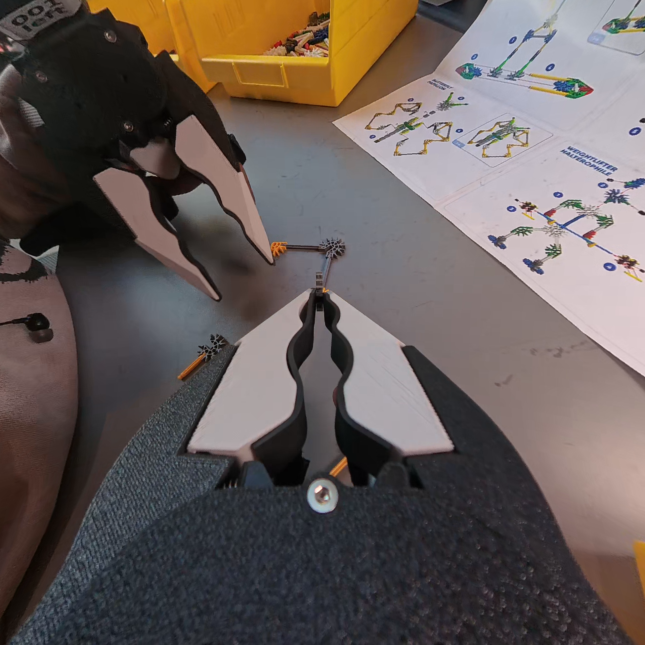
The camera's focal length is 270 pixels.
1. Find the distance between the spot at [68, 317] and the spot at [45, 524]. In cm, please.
Roughly 15.7 centimetres in a straight line.
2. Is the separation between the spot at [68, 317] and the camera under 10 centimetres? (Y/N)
N.
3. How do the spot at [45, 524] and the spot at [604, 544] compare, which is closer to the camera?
Closer: the spot at [604, 544]
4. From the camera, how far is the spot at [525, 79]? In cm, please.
Around 27.5 centimetres.
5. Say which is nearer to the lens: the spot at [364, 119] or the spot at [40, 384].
The spot at [40, 384] is nearer the lens.
